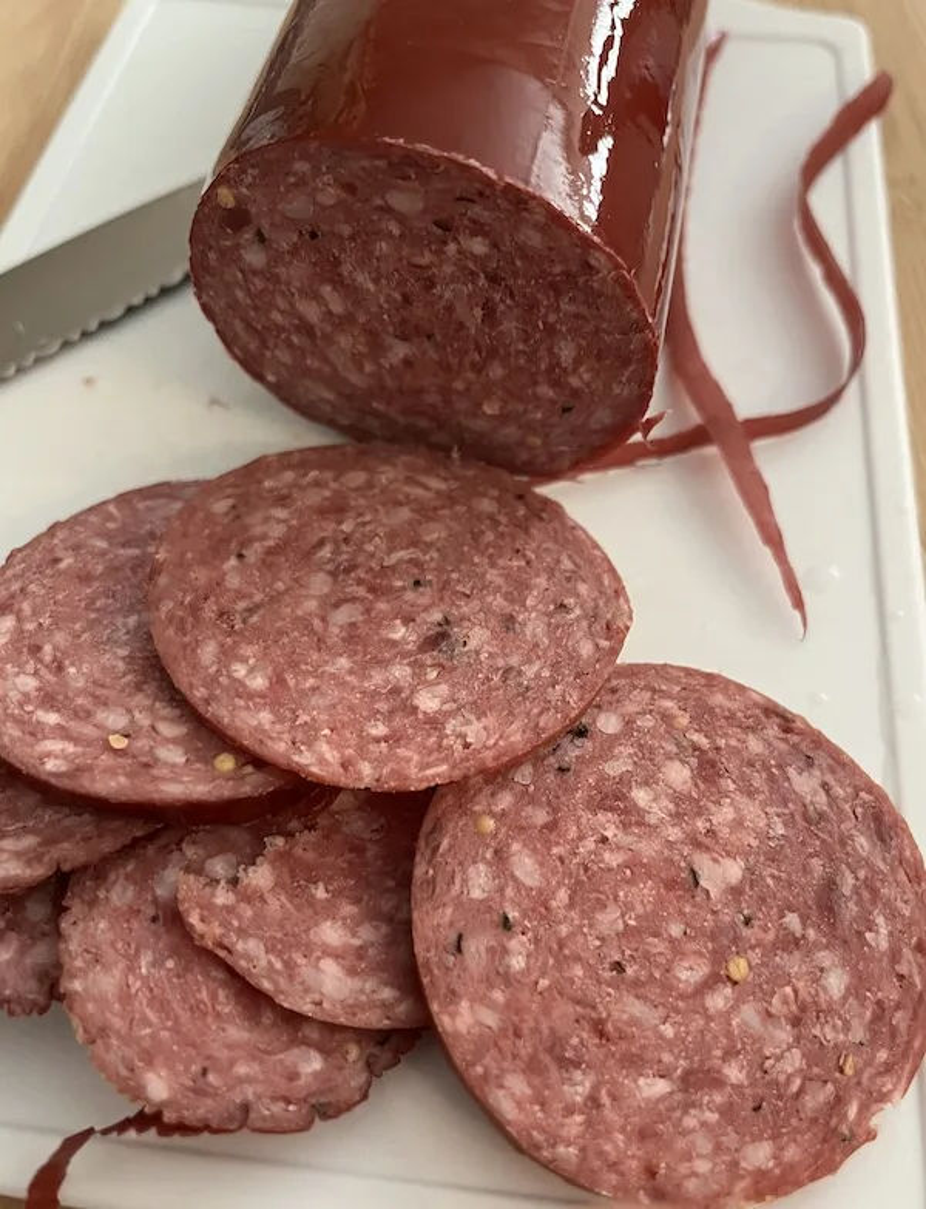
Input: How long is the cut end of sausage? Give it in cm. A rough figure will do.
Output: 6
